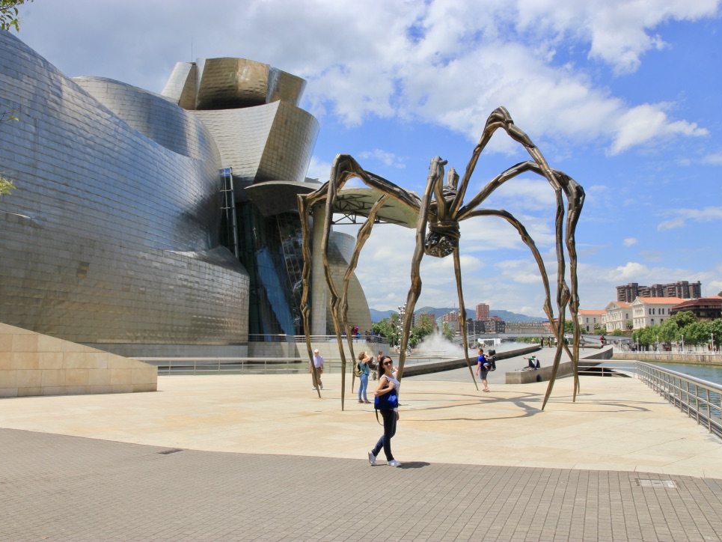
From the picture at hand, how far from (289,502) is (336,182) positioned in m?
6.95

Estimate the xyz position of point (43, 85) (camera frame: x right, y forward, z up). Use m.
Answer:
(-14.80, 27.18, 8.64)

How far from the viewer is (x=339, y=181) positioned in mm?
11245

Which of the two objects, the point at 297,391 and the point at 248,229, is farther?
the point at 248,229

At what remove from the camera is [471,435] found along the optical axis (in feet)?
28.8

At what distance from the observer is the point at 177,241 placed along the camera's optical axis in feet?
120

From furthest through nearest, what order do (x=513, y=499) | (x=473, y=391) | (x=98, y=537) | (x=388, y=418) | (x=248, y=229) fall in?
(x=248, y=229) > (x=473, y=391) > (x=388, y=418) > (x=513, y=499) > (x=98, y=537)

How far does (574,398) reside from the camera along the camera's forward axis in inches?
507

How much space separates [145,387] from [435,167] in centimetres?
1214

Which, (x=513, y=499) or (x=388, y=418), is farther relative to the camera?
(x=388, y=418)

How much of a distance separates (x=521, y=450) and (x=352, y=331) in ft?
136

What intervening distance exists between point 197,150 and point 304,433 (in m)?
36.9

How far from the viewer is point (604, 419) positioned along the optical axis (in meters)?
10.4

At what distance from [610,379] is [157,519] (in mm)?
22267

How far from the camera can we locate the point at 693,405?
452 inches

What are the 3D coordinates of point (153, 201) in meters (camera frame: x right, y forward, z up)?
(-12.20, 34.39, 4.12)

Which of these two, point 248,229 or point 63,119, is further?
point 248,229

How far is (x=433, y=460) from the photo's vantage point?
22.7ft

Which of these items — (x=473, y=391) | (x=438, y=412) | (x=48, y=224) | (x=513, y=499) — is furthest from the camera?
(x=48, y=224)

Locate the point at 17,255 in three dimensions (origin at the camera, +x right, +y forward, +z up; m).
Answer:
(-14.97, 25.38, 0.67)

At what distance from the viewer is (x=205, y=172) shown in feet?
139

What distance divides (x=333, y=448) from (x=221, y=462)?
1572 millimetres

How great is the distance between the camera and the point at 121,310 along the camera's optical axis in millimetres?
31081
